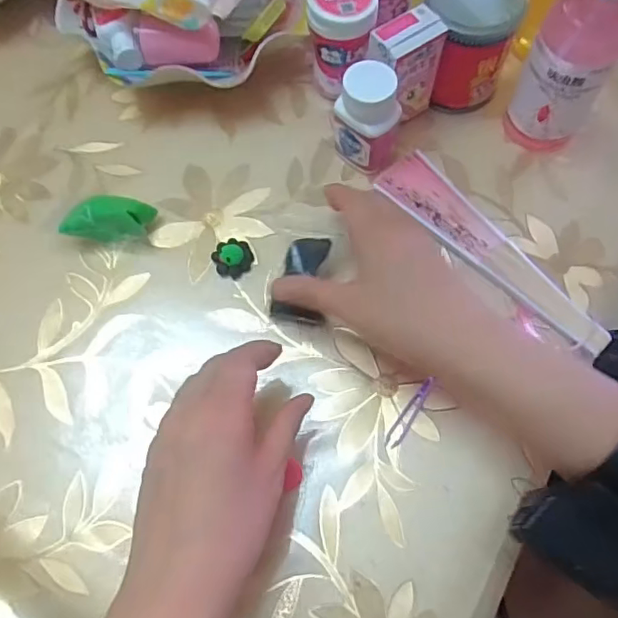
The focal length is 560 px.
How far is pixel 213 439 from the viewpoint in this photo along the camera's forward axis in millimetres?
277

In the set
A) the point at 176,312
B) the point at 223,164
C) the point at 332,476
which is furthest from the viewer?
the point at 223,164

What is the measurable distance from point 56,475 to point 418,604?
0.839ft

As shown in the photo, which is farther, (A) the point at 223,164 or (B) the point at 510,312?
(A) the point at 223,164

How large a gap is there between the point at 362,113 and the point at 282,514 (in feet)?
0.961

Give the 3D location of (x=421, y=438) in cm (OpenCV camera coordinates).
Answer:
(7.7, 8.9, 38.5)

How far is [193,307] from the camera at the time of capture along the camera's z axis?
426 mm

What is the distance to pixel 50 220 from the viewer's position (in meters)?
0.464

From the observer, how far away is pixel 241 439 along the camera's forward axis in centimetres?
28.1

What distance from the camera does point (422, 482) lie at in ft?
1.233

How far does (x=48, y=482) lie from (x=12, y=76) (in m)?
0.382

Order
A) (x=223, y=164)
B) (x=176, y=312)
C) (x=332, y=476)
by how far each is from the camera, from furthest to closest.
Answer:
(x=223, y=164) → (x=176, y=312) → (x=332, y=476)

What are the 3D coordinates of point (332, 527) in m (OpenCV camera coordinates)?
(0.016, 0.143, 0.366)

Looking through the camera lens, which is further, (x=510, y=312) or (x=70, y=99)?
(x=70, y=99)

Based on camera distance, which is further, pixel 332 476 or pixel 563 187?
pixel 563 187

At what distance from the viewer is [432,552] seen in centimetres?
36.0

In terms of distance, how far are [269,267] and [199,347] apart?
83 mm

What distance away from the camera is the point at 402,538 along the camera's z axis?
36.3cm

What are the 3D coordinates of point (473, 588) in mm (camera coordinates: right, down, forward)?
(103, 176, 351)

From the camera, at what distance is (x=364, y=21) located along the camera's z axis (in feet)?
1.379

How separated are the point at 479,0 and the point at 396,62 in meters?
0.082

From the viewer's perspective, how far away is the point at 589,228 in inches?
17.25

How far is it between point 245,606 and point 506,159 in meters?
0.393
